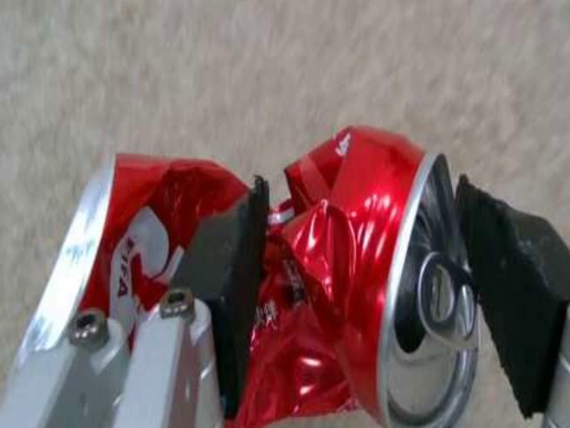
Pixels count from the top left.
I want to know how far the spot at pixel x=508, y=96 is from the camera. Give it in centimetres. Return JSON. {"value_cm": 19.3}
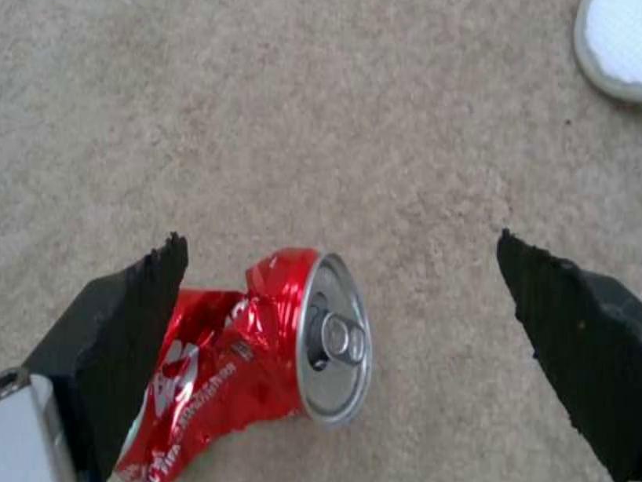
I want to know how far the spot at pixel x=336, y=399 is from the camera. Give it in centimetres. Return JSON. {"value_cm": 15.7}
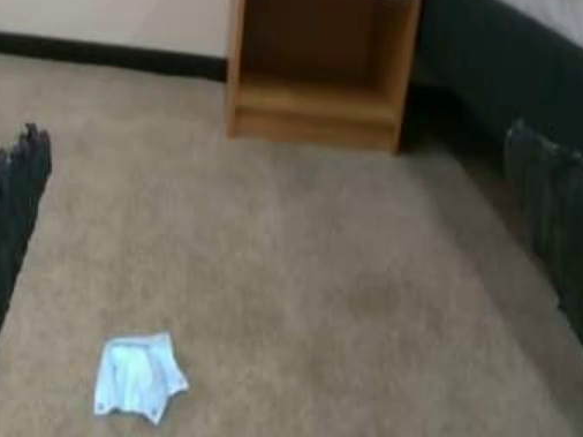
I want to know how far the mask at x=141, y=378 is from the camera. Give it in centimetres. Return JSON. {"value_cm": 68.3}
